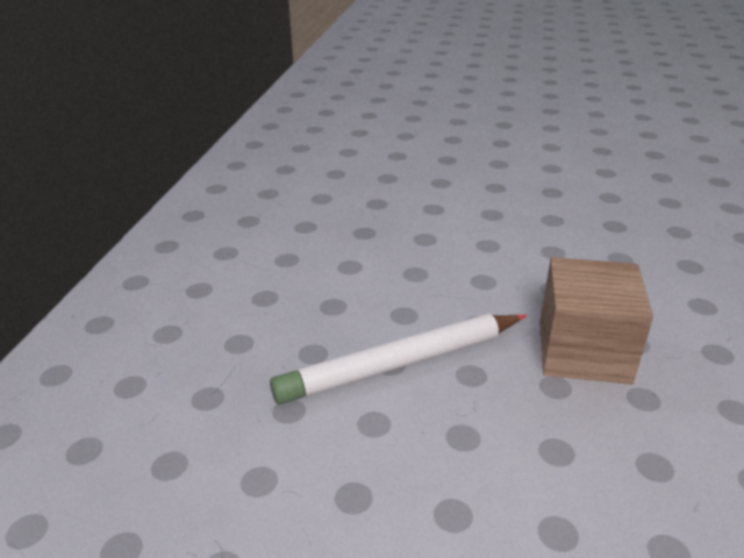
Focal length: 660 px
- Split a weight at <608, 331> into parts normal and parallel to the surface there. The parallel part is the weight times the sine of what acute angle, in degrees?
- 90 deg.
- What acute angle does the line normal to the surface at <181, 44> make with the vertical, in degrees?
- 90 deg.
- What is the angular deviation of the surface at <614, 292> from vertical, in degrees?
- 90 deg.
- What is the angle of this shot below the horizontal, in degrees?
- 35 deg.
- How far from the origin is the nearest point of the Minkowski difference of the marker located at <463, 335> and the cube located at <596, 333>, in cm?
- 0.7 cm.
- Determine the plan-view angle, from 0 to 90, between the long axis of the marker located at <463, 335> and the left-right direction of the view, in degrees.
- 23 deg.
